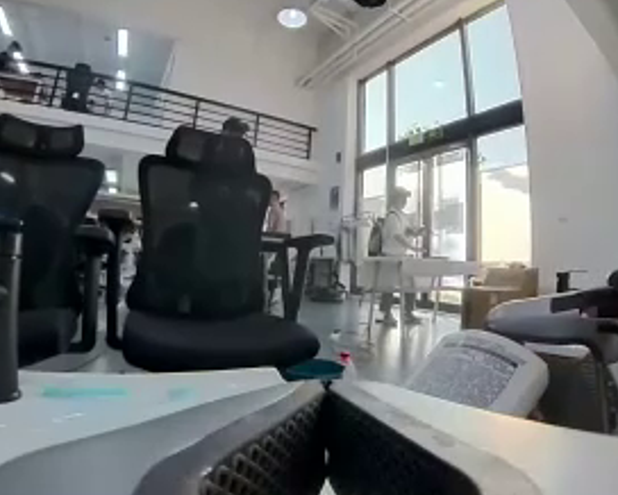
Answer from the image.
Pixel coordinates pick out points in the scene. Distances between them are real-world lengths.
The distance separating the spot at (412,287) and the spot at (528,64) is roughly 3042mm.
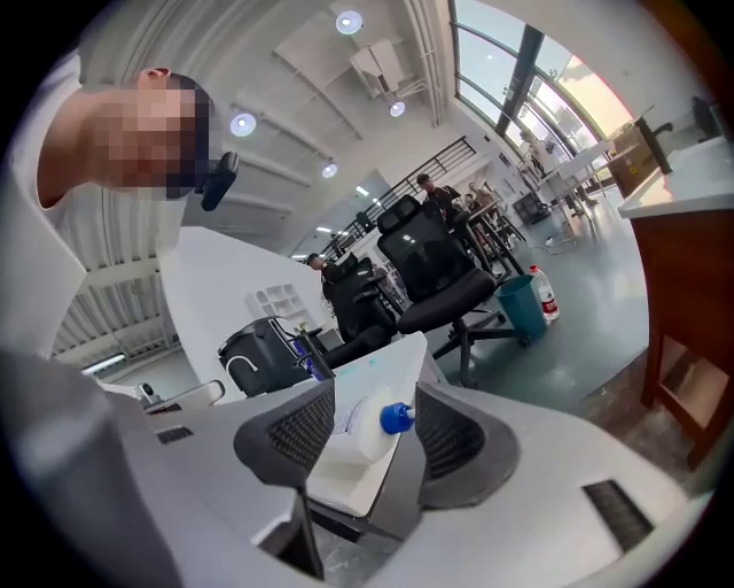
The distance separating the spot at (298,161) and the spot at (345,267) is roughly 6174mm.
